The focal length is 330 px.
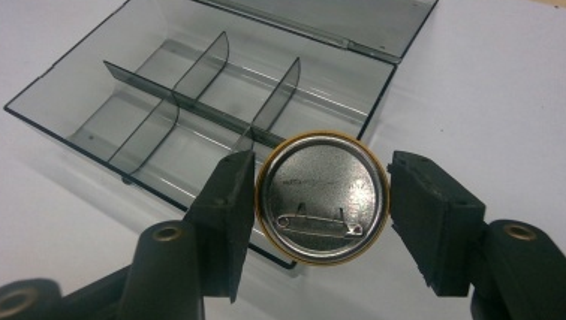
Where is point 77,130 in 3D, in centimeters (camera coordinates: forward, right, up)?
(22.6, -14.0, 2.0)

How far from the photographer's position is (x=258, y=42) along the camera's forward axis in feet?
0.820

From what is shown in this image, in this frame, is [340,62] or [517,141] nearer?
[517,141]

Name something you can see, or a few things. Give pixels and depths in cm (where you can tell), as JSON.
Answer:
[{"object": "round metal pin badge", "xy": [322, 198], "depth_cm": 9.5}, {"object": "clear smoky compartment box", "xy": [128, 74]}]

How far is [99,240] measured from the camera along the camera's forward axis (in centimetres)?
18.8

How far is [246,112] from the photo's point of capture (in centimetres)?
22.0

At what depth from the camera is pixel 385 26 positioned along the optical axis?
0.816 ft

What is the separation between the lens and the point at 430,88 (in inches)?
8.63

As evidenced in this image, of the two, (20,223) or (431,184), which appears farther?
(20,223)

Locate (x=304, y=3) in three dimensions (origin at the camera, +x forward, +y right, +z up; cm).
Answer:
(26.9, 1.8, 13.1)

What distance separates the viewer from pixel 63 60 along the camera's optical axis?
19.5 centimetres

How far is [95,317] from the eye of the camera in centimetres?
5.7

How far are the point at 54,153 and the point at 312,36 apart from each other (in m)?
0.184

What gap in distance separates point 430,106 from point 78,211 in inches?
9.05

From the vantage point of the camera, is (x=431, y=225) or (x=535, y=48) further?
(x=535, y=48)

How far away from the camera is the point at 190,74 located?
21.3cm

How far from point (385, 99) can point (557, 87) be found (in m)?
0.117

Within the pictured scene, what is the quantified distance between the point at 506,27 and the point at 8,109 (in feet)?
1.100
